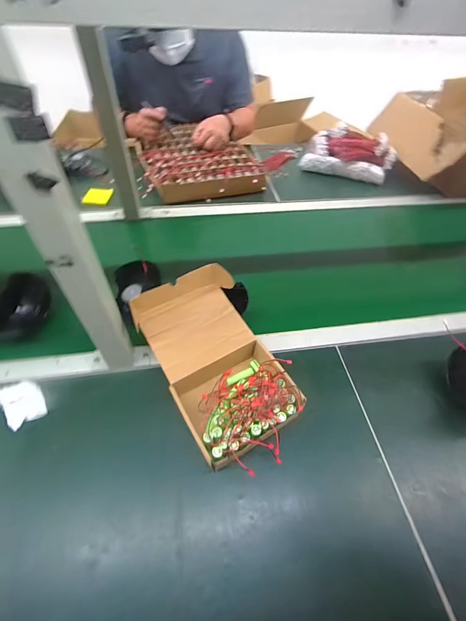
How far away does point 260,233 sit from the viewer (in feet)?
2.922

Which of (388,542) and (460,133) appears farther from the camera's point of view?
(460,133)

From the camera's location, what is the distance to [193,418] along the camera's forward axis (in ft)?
1.552

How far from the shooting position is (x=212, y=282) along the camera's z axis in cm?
54.6

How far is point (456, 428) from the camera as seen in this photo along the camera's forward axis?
19.34 inches

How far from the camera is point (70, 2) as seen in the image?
218 millimetres

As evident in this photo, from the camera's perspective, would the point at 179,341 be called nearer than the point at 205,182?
Yes

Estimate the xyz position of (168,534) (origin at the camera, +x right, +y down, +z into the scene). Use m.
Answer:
(-0.084, 0.290, 0.394)

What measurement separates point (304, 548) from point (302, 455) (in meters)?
0.112

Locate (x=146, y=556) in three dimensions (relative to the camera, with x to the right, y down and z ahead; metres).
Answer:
(-0.108, 0.306, 0.379)

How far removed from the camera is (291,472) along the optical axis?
1.463 ft

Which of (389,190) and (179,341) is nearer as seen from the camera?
(179,341)

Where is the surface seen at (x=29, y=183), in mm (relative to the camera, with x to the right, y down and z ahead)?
(-179, -112, 268)

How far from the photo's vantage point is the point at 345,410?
20.01 inches

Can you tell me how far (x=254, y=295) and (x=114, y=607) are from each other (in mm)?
709

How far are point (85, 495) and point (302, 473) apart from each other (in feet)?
1.012

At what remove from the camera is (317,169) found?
39.49 inches

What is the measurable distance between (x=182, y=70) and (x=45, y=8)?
94.7 cm

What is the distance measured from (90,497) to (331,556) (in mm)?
330

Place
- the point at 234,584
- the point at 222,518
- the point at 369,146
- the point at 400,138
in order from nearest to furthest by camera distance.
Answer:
the point at 234,584
the point at 222,518
the point at 369,146
the point at 400,138

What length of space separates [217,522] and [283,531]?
0.288 ft

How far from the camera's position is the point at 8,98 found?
8.72 inches

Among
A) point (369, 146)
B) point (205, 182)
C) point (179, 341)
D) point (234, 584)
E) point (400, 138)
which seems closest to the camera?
point (234, 584)
